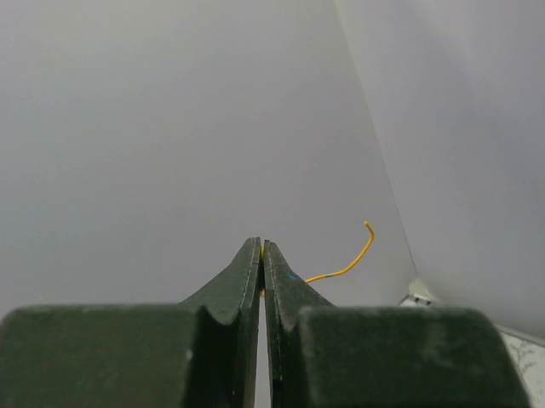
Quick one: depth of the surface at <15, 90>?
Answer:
About 409 millimeters from the camera.
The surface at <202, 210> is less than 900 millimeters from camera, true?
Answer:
yes
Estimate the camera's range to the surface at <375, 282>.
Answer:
733 millimeters.
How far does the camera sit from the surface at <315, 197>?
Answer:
Roughly 640 millimeters from the viewpoint.
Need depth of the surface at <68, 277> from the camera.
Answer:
The depth is 448 millimeters.
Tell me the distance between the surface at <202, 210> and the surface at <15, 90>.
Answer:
Around 286 millimeters.
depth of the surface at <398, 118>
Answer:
That's 637 millimeters.
